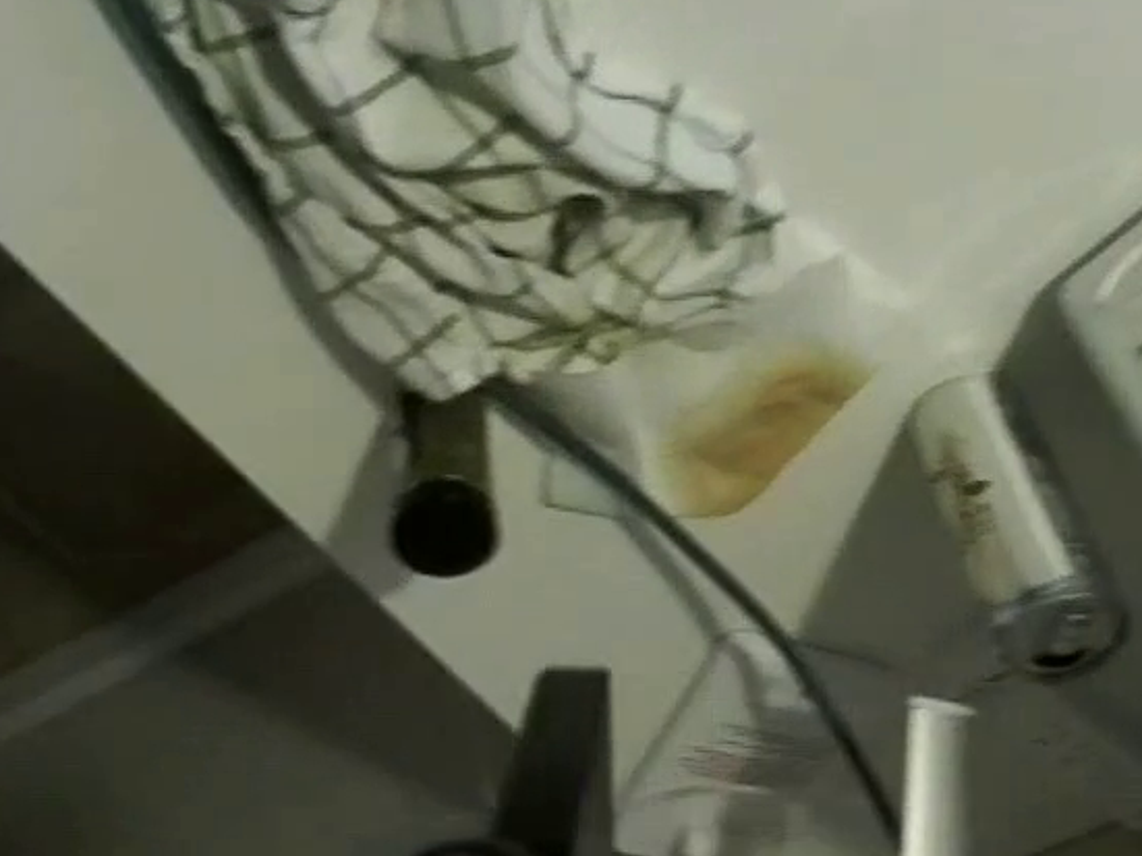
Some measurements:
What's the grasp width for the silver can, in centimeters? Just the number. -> 4.8
